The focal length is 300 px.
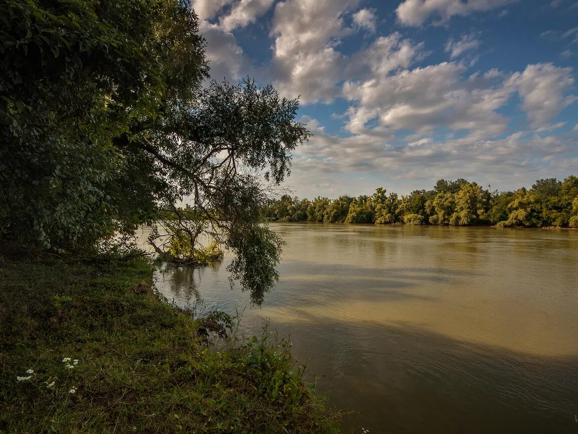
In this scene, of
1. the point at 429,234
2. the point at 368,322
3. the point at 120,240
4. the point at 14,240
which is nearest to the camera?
the point at 14,240

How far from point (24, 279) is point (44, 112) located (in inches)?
255

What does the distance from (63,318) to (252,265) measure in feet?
16.1

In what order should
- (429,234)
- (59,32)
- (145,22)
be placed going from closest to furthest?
(59,32)
(145,22)
(429,234)

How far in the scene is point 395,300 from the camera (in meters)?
14.0

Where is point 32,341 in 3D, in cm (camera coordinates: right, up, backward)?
(-424, -205, -517)

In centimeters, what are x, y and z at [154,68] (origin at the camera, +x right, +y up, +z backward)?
(-233, 258, -537)

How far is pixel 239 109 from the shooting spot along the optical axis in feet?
29.9

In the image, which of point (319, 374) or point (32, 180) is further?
point (319, 374)

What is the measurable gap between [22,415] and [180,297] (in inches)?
431

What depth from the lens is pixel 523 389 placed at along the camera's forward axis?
22.8ft

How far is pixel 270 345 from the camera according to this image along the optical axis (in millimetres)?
8775

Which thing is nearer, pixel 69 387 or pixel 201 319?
pixel 69 387

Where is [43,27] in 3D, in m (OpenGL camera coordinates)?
(-2.90, 2.25, -3.71)

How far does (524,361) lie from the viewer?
27.2ft

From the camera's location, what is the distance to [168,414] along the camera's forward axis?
379 centimetres

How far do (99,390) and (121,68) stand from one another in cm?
436

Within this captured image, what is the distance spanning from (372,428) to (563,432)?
12.0 feet

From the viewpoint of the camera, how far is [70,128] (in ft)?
16.8

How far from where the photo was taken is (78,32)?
373 cm

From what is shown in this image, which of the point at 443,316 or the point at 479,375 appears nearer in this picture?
the point at 479,375

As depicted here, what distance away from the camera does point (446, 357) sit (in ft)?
27.9

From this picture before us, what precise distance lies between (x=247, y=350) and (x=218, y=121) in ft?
20.6
